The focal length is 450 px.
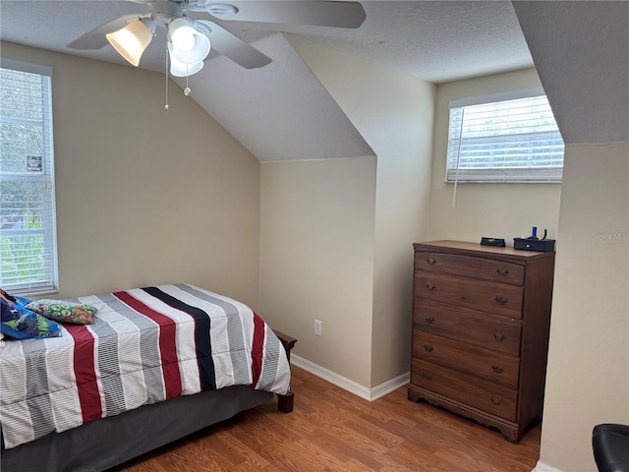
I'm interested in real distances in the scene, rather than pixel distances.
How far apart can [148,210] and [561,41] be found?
9.04ft

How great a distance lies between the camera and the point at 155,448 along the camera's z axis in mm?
2379

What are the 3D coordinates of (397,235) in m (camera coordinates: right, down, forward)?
(0.59, 0.00, 3.16)

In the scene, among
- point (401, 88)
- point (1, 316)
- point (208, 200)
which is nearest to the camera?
point (1, 316)

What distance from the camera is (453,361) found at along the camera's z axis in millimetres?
2801

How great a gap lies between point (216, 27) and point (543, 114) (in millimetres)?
2073

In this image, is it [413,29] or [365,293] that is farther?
[365,293]

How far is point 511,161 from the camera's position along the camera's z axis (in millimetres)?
2928

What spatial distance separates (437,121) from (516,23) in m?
1.22

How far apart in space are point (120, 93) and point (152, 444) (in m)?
2.26

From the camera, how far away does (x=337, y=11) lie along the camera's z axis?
4.79 ft

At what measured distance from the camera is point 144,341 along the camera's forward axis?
2.27 m

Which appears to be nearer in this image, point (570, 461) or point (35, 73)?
point (570, 461)

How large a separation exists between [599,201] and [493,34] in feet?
3.17

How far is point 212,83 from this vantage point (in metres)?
3.12

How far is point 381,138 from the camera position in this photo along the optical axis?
2.93m

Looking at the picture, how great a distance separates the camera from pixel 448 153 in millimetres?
3266

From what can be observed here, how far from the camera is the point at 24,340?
6.68 ft

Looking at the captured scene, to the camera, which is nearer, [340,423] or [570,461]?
[570,461]

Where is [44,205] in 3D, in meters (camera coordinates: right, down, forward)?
(-1.73, -0.20, 2.88)

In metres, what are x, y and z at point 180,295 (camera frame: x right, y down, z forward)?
(-0.90, 0.40, 3.00)

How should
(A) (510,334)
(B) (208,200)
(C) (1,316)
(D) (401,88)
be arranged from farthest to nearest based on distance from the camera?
(B) (208,200), (D) (401,88), (A) (510,334), (C) (1,316)

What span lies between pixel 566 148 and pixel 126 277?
9.43ft
